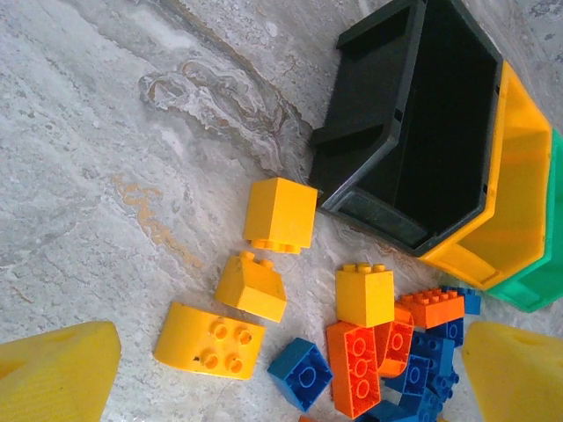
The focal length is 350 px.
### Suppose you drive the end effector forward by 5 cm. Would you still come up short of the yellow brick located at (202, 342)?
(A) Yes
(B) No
A

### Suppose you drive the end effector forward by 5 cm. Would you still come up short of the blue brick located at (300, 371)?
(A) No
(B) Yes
B

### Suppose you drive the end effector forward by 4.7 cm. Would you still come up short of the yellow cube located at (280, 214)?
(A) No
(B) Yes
B

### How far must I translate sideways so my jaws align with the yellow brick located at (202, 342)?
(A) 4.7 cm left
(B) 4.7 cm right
A

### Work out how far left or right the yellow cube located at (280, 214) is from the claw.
0.6 cm left.

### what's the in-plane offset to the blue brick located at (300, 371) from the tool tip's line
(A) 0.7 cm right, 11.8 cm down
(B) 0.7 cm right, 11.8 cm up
A

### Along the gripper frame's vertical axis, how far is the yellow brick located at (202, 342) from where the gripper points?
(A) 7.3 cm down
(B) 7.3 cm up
A

